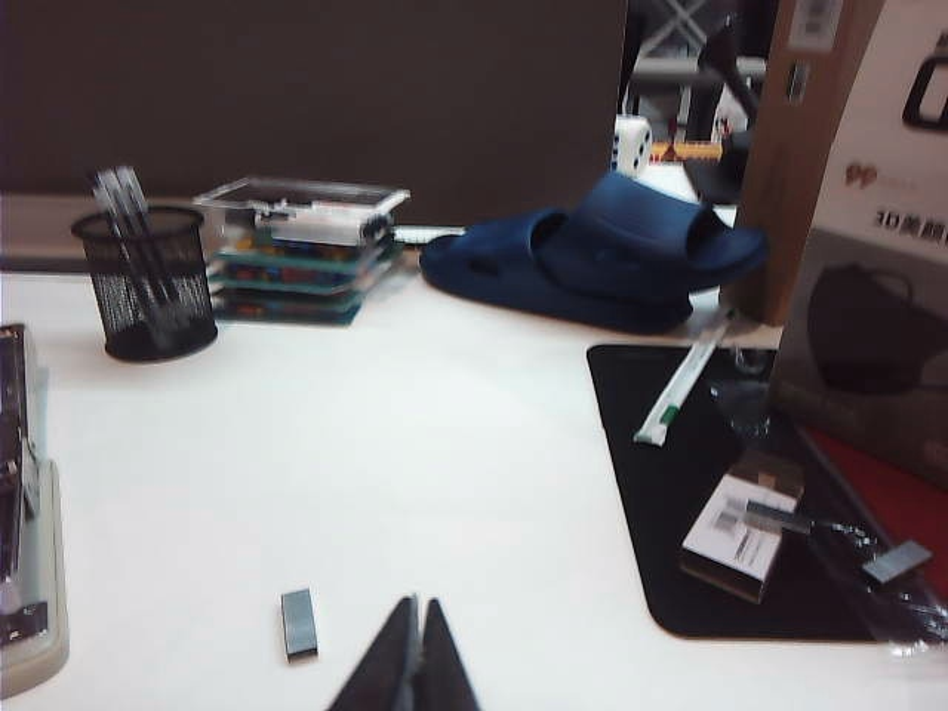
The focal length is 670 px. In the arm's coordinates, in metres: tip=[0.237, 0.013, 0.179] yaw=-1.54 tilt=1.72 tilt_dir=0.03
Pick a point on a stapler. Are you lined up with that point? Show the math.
Stapler: at (34, 636)
Going straight down, the gripper lands: below the picture
Offset right in the picture ≈ -0.179 m
Offset up in the picture ≈ 0.134 m
Picture right, in the arm's axes = (cos(yaw), sin(yaw)) = (cos(-1.54), sin(-1.54)) = (0.031, -1.000)
Picture up, in the arm's axes = (-sin(yaw), cos(yaw)) = (1.000, 0.031)
Move = offset right · picture right + offset up · picture up = -0.179 · (0.031, -1.000) + 0.134 · (1.000, 0.031) = (0.128, 0.183) m
New position = tip + move = (0.237, 0.013) + (0.128, 0.183) = (0.365, 0.196) m
Distance to move = √(0.128² + 0.183²) = 0.223 m
Lined up (within 0.02 m)? 0.223 ≥ 0.02, so no
